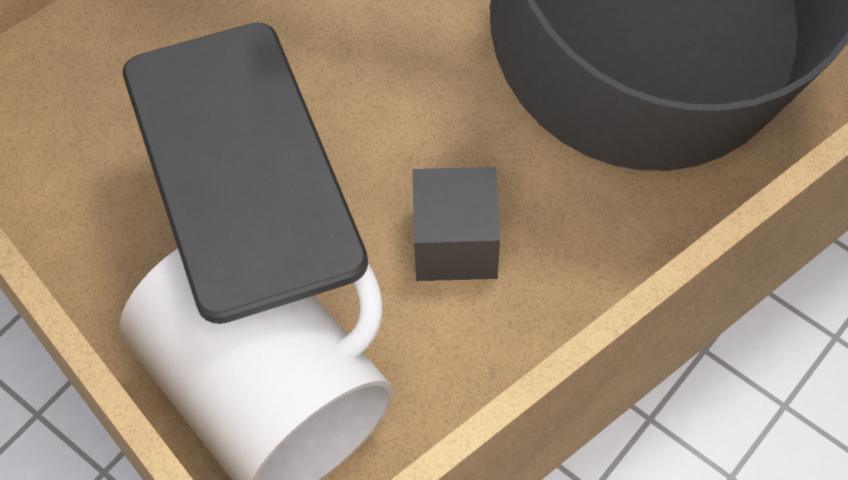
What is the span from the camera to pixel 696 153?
682 mm

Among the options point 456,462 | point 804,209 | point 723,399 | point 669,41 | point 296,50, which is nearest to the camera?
point 456,462

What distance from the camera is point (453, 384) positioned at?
2.227 feet

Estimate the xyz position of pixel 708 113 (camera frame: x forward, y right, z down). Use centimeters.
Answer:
(61.8, 12.6, -5.6)

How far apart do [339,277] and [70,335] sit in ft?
0.372

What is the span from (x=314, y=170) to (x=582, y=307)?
0.529 feet

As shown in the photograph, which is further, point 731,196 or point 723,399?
point 731,196

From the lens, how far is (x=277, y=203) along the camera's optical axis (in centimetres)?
61.4

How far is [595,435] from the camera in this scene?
667 mm

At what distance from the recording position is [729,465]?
0.660 metres

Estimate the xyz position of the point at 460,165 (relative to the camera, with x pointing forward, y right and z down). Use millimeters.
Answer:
(737, 19, -40)

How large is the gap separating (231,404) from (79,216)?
182mm

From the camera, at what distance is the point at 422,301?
700 mm

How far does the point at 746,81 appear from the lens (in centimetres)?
71.8

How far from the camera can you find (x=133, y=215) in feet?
2.385

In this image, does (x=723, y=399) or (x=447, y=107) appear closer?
(x=723, y=399)

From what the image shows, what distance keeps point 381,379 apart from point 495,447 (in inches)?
3.07
